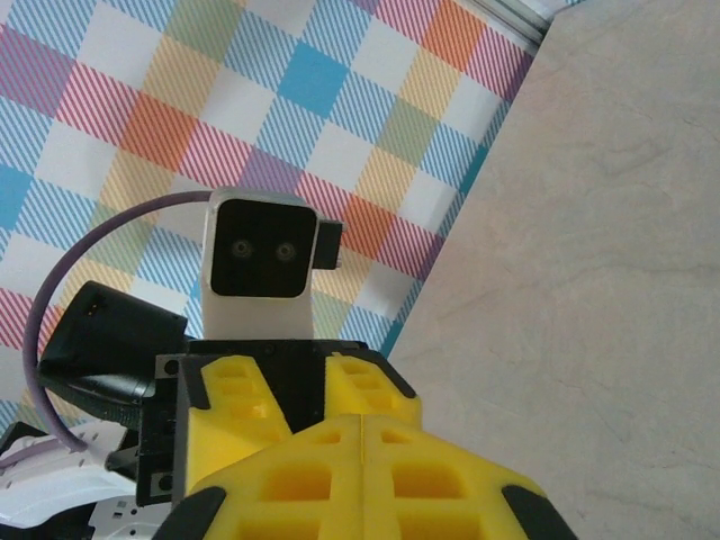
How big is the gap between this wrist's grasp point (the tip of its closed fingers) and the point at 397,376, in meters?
0.078

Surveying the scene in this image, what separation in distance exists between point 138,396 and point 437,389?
43.6 cm

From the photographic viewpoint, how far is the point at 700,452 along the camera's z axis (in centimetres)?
29.1

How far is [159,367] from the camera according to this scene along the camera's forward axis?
0.174 meters

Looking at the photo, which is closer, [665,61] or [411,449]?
[411,449]

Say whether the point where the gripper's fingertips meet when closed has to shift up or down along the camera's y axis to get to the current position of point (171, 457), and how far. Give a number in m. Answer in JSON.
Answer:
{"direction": "down", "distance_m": 0.039}

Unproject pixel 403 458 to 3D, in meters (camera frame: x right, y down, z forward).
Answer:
(0.008, 0.030, 0.072)

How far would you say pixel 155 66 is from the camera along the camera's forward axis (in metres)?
0.636

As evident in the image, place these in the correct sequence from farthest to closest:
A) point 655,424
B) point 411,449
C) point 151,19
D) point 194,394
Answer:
1. point 151,19
2. point 655,424
3. point 194,394
4. point 411,449

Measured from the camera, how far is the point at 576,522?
34.7 cm

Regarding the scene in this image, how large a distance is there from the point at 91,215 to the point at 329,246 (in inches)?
23.79

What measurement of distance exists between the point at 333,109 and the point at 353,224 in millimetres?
189

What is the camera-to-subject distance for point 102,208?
0.660 meters

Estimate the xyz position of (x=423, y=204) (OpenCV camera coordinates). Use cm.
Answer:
(12.1, -11.9, 77.9)

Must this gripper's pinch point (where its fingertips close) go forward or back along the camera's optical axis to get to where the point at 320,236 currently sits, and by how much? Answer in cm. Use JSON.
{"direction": "forward", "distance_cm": 9.9}

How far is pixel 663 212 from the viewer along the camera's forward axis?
15.08 inches

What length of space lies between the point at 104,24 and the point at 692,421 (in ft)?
2.610

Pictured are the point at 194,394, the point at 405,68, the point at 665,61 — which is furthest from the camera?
the point at 405,68

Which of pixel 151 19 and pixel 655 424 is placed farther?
pixel 151 19

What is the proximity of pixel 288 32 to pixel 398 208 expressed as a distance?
1.072 feet

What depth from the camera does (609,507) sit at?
1.079 feet

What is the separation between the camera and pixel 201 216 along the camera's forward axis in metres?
0.697

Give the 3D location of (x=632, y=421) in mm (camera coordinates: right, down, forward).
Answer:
(215, 116, 338)

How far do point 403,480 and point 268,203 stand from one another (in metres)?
0.128

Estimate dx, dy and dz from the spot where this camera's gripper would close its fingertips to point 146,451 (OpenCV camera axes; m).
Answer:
(-0.082, 0.035, 0.077)

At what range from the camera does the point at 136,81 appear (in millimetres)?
634

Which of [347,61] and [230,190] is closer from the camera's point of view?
[230,190]
